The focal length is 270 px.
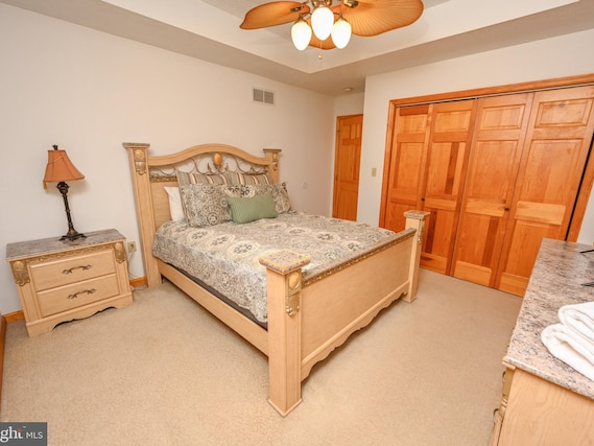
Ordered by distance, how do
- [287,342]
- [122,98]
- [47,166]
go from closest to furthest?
[287,342]
[47,166]
[122,98]

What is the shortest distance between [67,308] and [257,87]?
9.97ft

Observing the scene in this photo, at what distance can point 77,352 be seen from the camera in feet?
6.44

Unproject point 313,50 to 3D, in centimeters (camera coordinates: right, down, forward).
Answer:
(21, -211, 328)

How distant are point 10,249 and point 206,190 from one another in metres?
1.48

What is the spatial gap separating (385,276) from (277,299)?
119cm

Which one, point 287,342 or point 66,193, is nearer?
point 287,342

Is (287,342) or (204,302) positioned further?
(204,302)

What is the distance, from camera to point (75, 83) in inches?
91.7

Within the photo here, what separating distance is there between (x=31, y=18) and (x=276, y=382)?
3.12m

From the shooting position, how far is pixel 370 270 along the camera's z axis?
195 centimetres

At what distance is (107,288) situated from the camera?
240 centimetres

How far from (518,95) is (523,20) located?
69 cm

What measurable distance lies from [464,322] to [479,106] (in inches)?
84.2

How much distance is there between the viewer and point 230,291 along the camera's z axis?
1802 millimetres

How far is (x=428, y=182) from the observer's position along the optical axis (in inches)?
124

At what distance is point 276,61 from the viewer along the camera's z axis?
9.88 feet

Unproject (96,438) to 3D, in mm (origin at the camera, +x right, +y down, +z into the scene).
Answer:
(-988, 1065, 1378)

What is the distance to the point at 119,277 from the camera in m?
2.44

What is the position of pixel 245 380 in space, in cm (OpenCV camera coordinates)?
(-32, 100, 171)

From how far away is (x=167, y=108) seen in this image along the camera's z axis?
2.84 metres

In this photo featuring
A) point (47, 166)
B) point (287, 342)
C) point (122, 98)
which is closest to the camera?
point (287, 342)

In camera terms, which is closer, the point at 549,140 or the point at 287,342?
the point at 287,342
